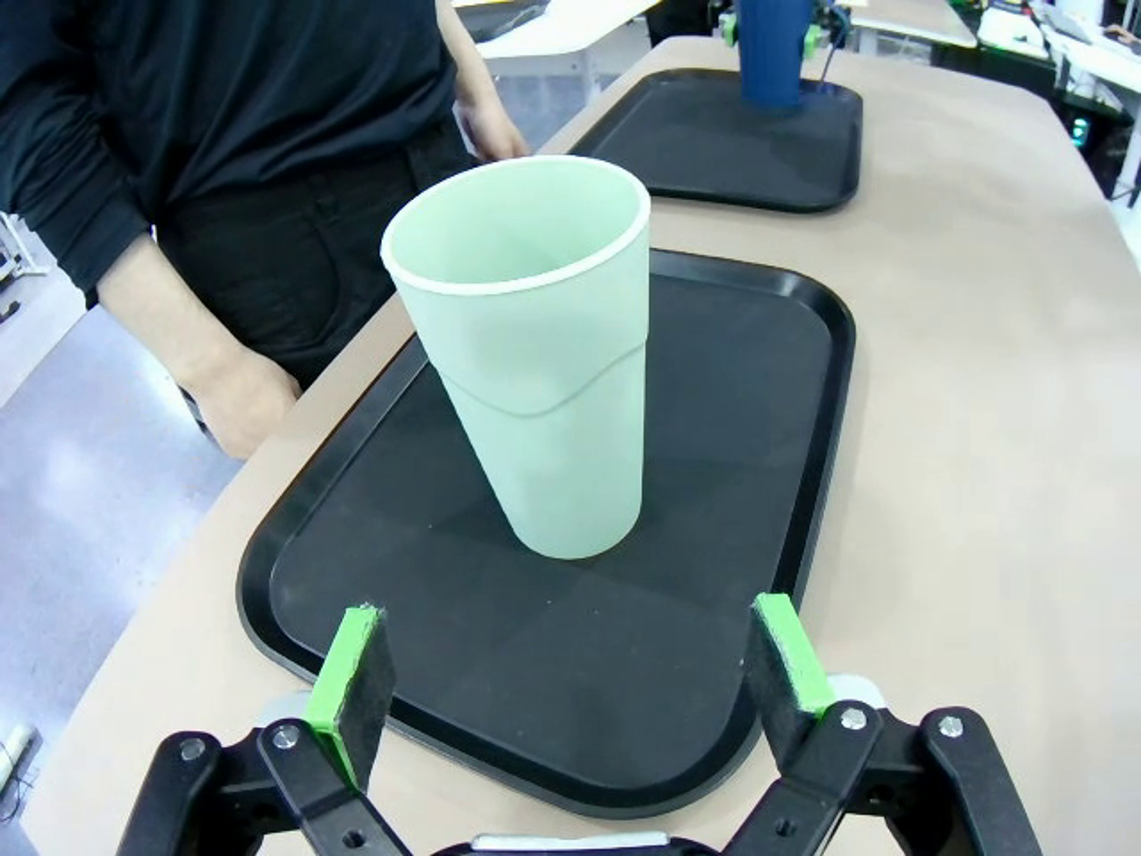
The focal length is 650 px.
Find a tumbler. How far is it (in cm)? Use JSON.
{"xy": [530, 350], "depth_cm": 18.8}
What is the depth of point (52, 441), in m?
1.917
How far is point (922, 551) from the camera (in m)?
0.273
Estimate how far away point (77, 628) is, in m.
1.365
